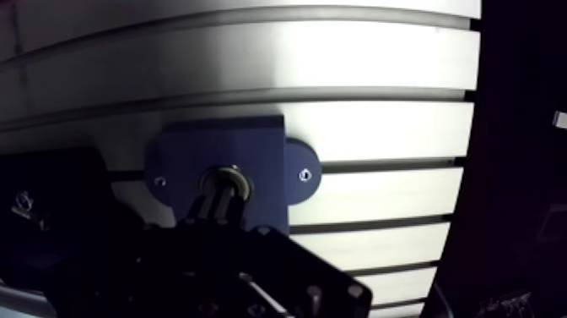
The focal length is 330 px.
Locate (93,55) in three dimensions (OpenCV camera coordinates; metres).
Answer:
(-0.123, -0.074, 0.178)

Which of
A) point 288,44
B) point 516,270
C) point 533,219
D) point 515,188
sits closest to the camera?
point 288,44

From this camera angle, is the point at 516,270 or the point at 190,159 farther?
the point at 516,270

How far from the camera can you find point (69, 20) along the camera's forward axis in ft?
0.546

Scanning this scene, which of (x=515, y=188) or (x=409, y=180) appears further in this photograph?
(x=515, y=188)

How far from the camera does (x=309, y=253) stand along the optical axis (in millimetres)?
115

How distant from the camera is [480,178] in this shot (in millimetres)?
1283

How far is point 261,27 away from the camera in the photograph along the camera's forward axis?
176mm

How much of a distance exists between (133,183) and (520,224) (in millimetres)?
1907

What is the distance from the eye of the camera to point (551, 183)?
1322 millimetres

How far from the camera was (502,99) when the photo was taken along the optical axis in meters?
1.120

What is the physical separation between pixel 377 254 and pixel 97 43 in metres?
0.261

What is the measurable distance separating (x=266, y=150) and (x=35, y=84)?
0.597ft

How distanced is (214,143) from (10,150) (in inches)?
7.76

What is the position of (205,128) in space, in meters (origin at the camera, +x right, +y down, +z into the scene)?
(-0.043, -0.023, 0.183)

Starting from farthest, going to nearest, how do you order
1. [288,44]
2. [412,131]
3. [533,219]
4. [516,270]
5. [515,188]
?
[516,270], [533,219], [515,188], [412,131], [288,44]

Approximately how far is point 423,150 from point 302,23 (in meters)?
0.118

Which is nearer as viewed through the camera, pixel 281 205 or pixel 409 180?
pixel 281 205

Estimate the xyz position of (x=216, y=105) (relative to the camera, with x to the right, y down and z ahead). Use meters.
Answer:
(-0.040, -0.039, 0.199)

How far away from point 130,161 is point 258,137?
101 mm

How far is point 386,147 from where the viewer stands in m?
0.208

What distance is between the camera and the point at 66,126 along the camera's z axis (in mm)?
200

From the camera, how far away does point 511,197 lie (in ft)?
4.403
